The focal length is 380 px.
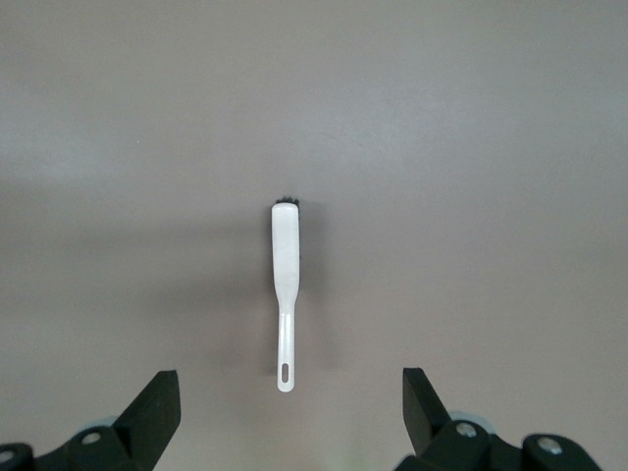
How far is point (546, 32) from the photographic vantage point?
542mm

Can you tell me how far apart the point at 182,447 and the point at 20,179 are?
0.523 m

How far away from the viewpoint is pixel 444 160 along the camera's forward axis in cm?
57.6

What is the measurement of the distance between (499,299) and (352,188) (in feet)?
0.994

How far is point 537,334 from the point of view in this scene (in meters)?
0.628

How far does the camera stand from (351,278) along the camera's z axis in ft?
2.021

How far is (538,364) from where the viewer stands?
638 mm

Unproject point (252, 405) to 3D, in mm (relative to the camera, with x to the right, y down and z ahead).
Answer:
(-111, 293, 657)

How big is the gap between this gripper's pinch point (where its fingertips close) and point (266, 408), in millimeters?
554

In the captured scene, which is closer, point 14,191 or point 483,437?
point 483,437

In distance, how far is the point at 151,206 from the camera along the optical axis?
593 millimetres

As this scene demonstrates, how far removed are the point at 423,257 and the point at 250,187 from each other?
0.294 metres

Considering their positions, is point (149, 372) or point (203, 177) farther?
point (149, 372)

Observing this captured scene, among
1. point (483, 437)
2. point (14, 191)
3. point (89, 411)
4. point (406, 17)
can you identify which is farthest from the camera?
point (89, 411)

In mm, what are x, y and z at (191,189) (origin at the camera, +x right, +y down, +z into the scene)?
(-193, -73, 588)

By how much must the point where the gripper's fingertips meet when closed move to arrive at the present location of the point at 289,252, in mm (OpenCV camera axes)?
(-29, -37, 401)

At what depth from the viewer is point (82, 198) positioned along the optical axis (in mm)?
591

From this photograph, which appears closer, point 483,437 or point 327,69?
point 483,437

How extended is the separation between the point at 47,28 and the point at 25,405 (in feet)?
2.019

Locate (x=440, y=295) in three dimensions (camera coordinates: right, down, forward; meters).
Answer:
(0.201, 0.096, 0.617)

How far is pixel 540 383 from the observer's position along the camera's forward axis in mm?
645

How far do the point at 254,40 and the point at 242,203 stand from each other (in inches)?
9.38

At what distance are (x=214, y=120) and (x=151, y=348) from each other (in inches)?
15.43

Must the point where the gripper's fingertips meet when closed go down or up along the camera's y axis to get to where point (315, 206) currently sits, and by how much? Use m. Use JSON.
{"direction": "up", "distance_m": 0.107}

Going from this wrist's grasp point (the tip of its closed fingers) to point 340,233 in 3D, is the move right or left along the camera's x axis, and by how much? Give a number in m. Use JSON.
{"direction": "right", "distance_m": 0.049}

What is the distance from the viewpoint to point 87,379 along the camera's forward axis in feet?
2.126

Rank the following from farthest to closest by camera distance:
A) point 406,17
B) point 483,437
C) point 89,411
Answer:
point 89,411 > point 406,17 > point 483,437
